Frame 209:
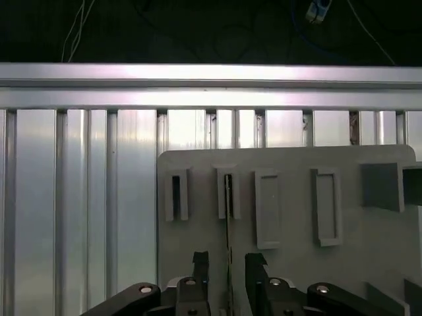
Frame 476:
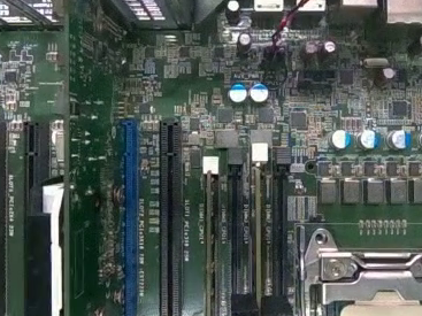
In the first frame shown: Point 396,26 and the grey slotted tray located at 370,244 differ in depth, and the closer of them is the grey slotted tray located at 370,244.
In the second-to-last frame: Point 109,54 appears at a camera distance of forty-one inches.
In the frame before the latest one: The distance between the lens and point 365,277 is eight inches.
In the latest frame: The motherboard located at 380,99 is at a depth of eight inches.
